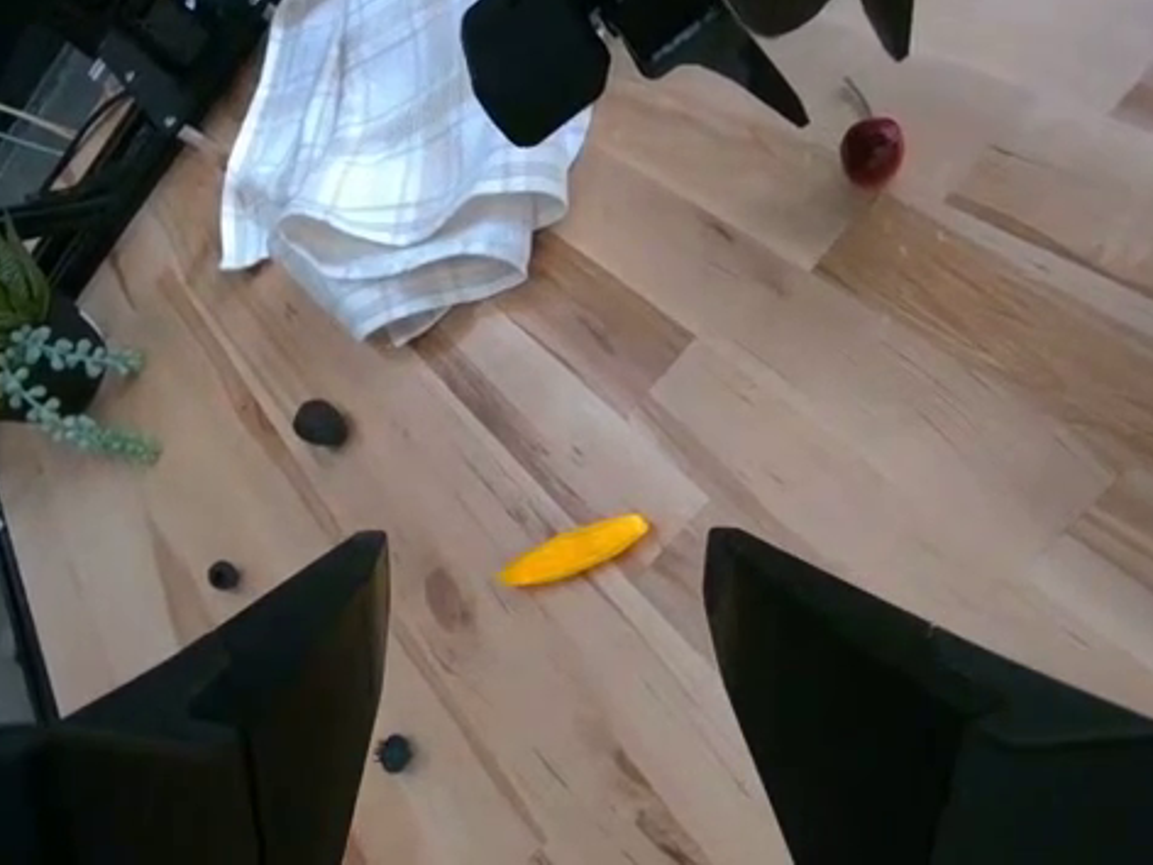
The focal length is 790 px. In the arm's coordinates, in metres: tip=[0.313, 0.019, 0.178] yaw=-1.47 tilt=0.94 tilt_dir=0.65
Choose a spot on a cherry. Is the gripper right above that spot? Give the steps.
Cherry: at (870, 142)
Where the gripper would land: (864, 673)
Gap right in the image ≈ 0.038 m
Gap up in the image ≈ 0.177 m
Image right, in the arm's axes = (cos(yaw), sin(yaw)) = (cos(-1.47), sin(-1.47)) = (0.101, -0.995)
Image up, in the arm's axes = (-sin(yaw), cos(yaw)) = (0.995, 0.101)
Move = gap right * image right + gap up * image up = 0.038 * (0.101, -0.995) + 0.177 * (0.995, 0.101) = (0.180, -0.020) m
Target = tip + move = (0.313, 0.019) + (0.180, -0.020) = (0.493, -0.001) m
Length of the move = sqrt(0.180^2 + (-0.020)^2) = 0.181 m
Lined up (within 0.02 m)? 0.181 >= 0.02, so no
